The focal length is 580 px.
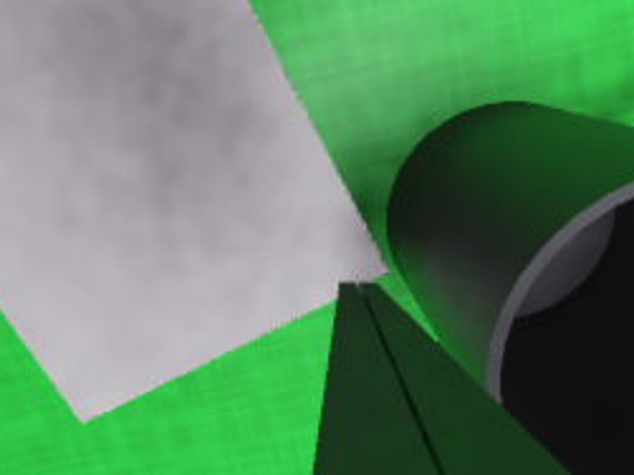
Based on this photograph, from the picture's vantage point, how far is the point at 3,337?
23.3 cm

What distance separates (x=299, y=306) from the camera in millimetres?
195

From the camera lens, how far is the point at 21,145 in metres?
0.169

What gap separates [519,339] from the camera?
229 mm

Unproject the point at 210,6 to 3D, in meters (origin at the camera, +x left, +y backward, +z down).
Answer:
(0.031, -0.161, -0.067)

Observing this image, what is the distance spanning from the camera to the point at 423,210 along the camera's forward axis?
0.611ft

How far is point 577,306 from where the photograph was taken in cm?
23.5

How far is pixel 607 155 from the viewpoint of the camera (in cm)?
13.4

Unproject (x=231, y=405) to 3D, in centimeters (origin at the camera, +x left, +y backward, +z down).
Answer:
(3.8, -25.2, 7.1)

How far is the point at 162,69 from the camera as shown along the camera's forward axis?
0.166m
